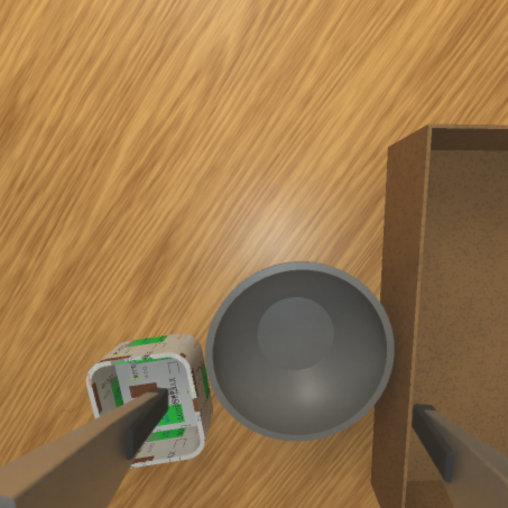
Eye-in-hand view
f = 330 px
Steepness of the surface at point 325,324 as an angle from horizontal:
1 degree
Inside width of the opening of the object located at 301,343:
104 mm
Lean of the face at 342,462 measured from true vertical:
90 degrees
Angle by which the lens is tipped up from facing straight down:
7 degrees
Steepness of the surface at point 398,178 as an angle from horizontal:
90 degrees
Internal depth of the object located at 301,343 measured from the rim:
37 mm
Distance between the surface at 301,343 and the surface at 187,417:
101 mm
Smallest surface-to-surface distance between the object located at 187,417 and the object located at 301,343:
13 mm
